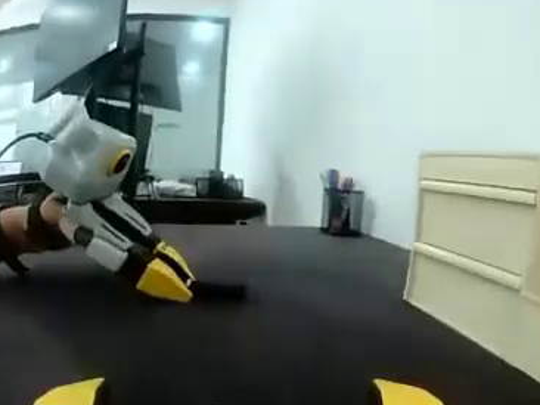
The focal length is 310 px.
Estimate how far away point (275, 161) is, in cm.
127.9
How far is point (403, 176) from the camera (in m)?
0.544
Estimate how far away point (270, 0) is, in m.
1.218
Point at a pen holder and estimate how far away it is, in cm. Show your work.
Position in the image: (343, 206)
Opposite edges: (321, 210), (360, 214)
Span in the image = sqrt((360 - 321)**2 + (214 - 210)**2) = 39 px
Real span ~ 8.5 cm
Depth = focal length * real span / span in the image = 310 * 8.5 / 39 = 67.6 cm
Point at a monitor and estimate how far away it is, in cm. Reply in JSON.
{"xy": [92, 14], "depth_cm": 52.9}
